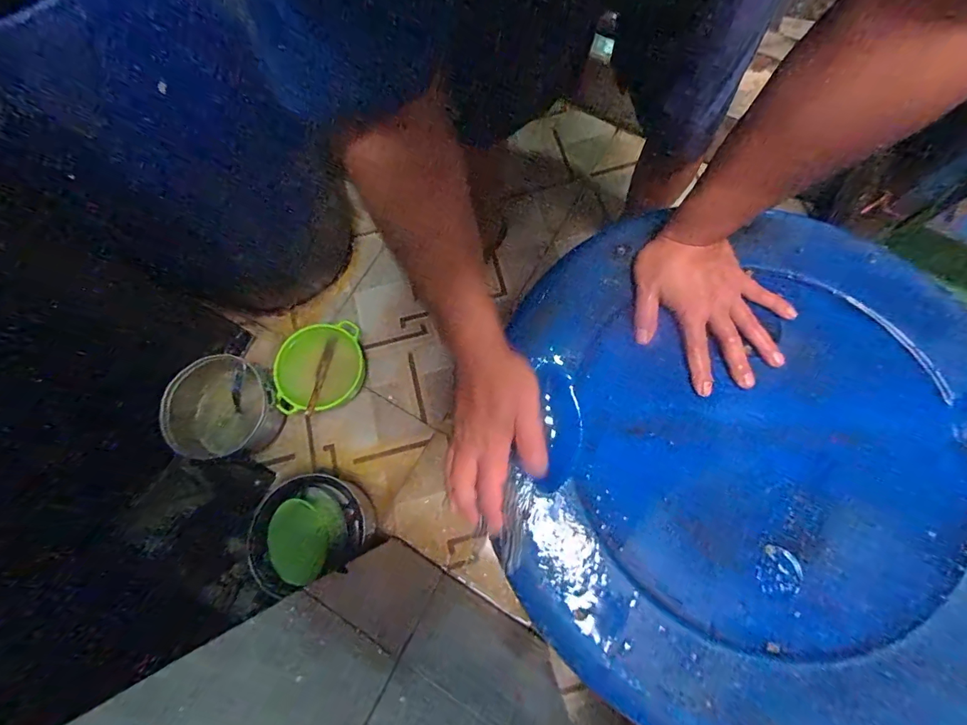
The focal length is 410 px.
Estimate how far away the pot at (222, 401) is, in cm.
97.5
